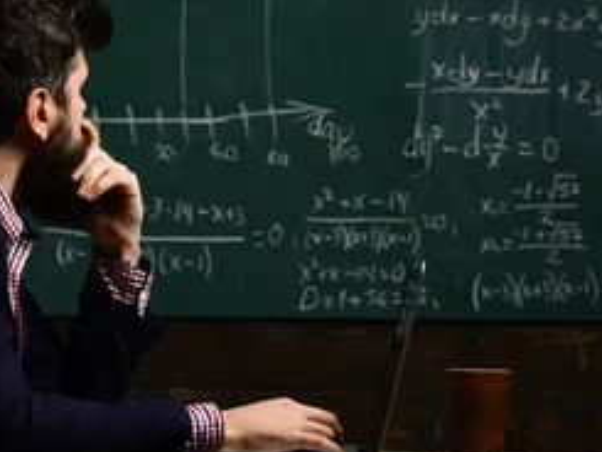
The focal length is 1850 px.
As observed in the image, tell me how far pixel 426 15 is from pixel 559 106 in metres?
0.33

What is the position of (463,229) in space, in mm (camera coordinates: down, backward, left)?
(8, -3814, -331)

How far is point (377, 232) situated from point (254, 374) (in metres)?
0.39

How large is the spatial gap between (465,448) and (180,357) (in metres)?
1.50

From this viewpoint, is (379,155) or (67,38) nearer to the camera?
(67,38)

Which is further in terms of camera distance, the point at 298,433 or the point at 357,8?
the point at 357,8

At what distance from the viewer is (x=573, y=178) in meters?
3.82

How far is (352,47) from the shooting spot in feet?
12.5

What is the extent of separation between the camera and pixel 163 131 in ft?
12.5

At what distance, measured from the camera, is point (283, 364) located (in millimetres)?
3791

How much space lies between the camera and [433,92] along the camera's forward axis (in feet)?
12.6

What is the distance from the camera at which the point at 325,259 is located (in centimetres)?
380

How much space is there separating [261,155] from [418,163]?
0.32 m

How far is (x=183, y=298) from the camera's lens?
3.79m

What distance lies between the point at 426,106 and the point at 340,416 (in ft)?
2.16

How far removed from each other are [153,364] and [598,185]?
3.21 ft

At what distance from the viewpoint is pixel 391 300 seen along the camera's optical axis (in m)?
3.80

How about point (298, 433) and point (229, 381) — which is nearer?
point (298, 433)

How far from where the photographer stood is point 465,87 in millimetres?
3828

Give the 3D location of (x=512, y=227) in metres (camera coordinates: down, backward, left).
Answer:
(0.00, -3.81, -0.43)

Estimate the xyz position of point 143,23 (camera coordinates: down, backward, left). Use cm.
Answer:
(-42, -383, 32)
